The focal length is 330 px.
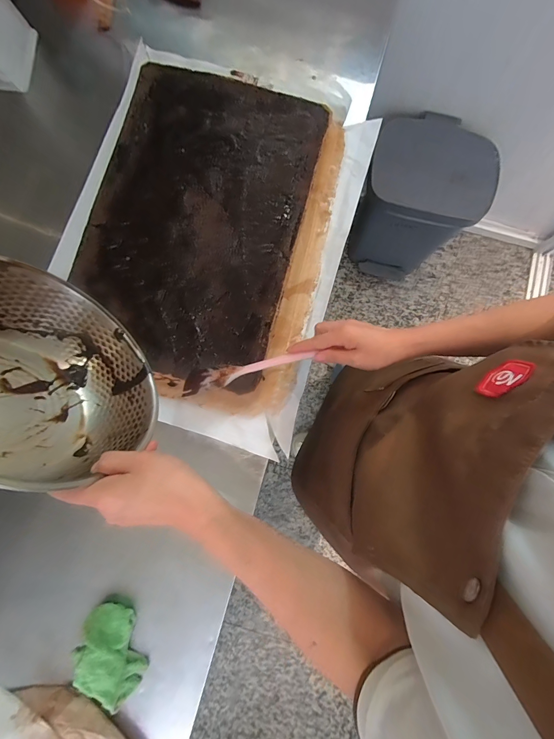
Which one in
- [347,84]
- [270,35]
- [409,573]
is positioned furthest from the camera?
[347,84]

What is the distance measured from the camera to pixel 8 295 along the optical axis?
371mm

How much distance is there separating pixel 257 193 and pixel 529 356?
496mm

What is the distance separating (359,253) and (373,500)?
123.1 centimetres

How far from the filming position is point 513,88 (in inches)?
41.76

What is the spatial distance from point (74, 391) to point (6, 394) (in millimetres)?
76

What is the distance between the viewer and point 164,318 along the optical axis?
54.9 cm

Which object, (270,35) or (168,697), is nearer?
(168,697)

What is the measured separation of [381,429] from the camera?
0.398 m

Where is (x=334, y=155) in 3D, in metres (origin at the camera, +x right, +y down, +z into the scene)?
(0.111, -0.417, 0.635)

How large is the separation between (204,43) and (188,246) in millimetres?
485

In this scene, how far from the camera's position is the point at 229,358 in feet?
1.753

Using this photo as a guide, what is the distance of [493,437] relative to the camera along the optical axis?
22.7cm

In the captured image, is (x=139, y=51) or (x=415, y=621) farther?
(x=139, y=51)

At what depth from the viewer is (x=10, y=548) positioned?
1.778 feet

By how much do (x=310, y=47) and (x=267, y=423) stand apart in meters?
0.991

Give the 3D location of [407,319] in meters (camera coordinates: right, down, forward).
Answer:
(0.565, -0.215, 1.410)

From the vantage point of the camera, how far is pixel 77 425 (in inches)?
15.77

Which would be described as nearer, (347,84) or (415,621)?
(415,621)

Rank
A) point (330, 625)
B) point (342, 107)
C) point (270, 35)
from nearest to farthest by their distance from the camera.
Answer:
point (330, 625)
point (342, 107)
point (270, 35)

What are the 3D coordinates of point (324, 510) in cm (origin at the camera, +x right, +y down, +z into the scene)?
(7.7, 23.0, 53.4)

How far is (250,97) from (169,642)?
0.942 m

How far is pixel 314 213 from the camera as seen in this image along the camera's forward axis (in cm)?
61.8
